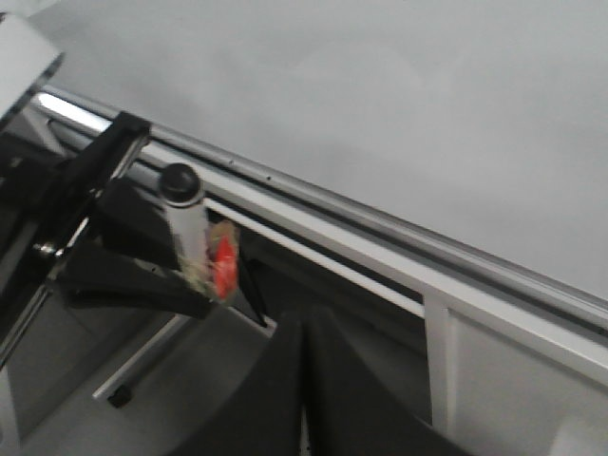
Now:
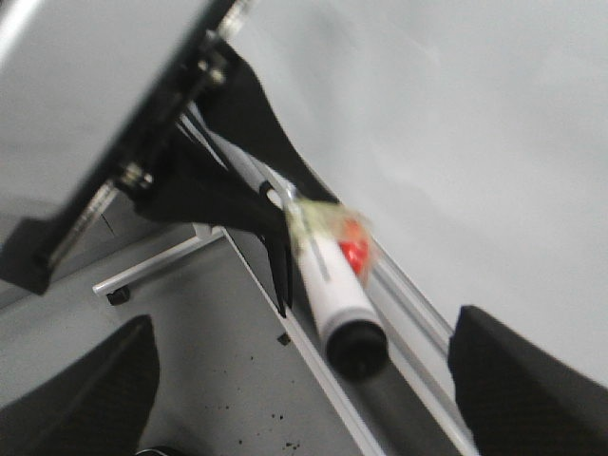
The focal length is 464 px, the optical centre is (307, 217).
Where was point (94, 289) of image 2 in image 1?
[94, 396]
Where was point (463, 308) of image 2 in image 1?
on the gripper
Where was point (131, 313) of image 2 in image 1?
[137, 411]
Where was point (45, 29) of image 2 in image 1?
out of view
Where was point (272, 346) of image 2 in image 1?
hidden
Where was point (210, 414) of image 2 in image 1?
out of view
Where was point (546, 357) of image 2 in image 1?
on the gripper
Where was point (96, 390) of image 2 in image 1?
on the gripper
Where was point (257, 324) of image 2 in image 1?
hidden
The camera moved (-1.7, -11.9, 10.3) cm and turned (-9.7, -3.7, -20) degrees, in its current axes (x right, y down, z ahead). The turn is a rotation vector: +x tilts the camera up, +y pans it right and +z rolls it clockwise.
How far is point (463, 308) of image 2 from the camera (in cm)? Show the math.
In image 1: it moves with the camera, so can't triangulate
Depth ≈ 11.1 cm
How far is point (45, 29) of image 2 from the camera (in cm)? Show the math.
In image 1: out of view, so can't triangulate
Depth ≈ 6.5 cm
